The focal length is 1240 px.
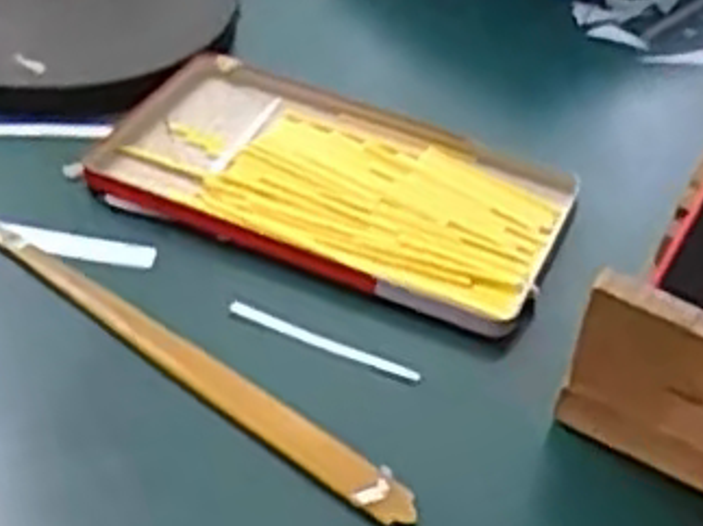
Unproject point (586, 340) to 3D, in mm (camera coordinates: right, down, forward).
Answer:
(83, 27, 441)

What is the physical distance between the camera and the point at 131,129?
0.562 m

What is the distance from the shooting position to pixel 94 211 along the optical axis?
518 millimetres

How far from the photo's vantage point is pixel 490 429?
0.461 metres

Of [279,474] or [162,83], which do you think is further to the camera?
[162,83]

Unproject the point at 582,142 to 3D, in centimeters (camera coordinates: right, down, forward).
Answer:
(13.3, -7.0, 71.7)

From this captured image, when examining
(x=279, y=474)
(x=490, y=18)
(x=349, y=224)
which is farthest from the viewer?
(x=490, y=18)

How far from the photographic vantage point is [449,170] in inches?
22.46

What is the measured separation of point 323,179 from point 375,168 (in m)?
0.026

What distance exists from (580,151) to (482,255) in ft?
0.708

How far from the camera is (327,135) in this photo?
0.584 metres

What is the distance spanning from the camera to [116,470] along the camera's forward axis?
1.373 ft

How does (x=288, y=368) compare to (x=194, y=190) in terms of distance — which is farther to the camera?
(x=194, y=190)

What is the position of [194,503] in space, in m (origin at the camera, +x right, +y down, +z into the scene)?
(-0.053, 0.080, 0.415)

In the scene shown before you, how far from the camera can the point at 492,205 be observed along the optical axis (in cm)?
55.5

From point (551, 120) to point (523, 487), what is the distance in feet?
1.069

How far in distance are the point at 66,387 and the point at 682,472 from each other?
220 millimetres

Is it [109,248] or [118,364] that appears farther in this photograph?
[109,248]

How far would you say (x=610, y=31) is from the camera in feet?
2.283

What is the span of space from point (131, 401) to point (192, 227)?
10.2 centimetres

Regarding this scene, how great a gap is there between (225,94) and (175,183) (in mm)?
78

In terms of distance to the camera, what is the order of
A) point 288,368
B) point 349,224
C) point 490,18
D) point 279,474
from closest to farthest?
point 279,474, point 288,368, point 349,224, point 490,18

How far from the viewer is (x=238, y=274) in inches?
19.76
